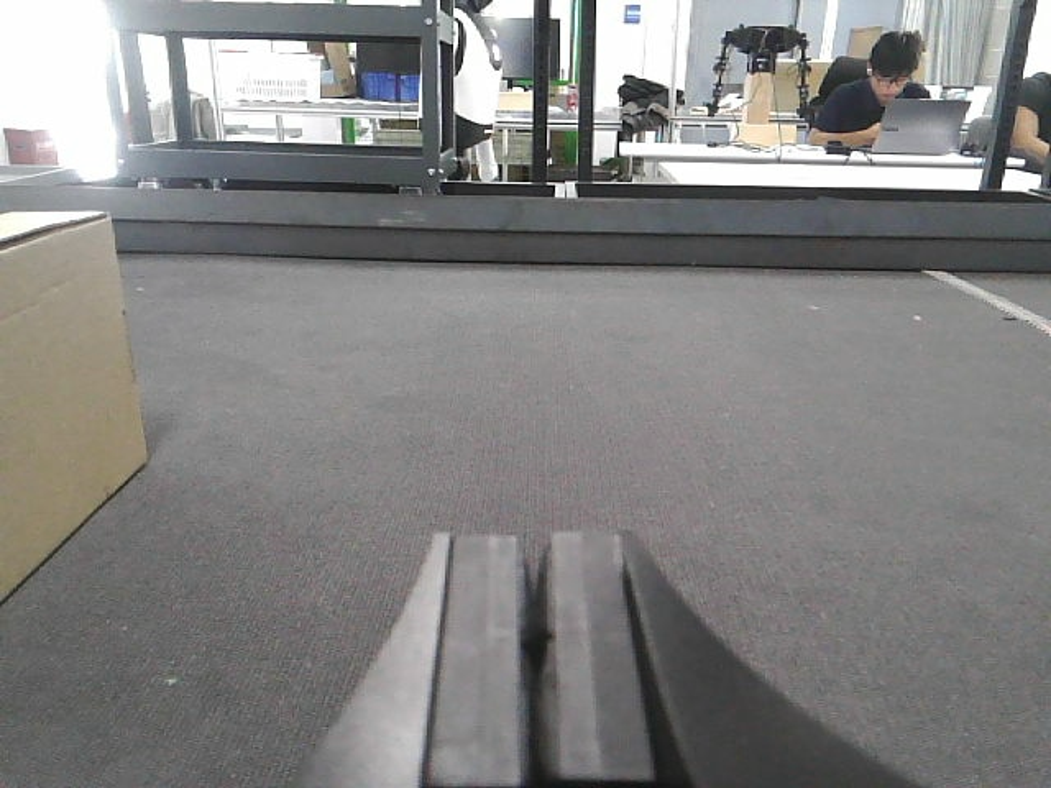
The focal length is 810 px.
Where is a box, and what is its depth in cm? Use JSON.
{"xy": [71, 419], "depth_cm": 42.0}
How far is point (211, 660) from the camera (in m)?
0.334
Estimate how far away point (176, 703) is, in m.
0.313
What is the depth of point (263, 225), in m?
1.017
